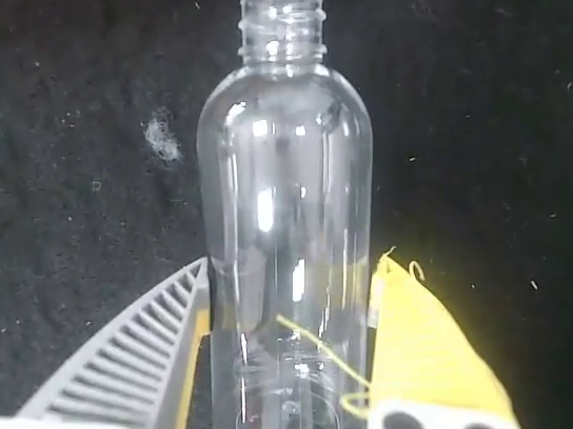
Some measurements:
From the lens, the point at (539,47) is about 0.143m away.
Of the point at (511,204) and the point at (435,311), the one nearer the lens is the point at (435,311).
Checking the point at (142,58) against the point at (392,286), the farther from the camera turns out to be the point at (142,58).
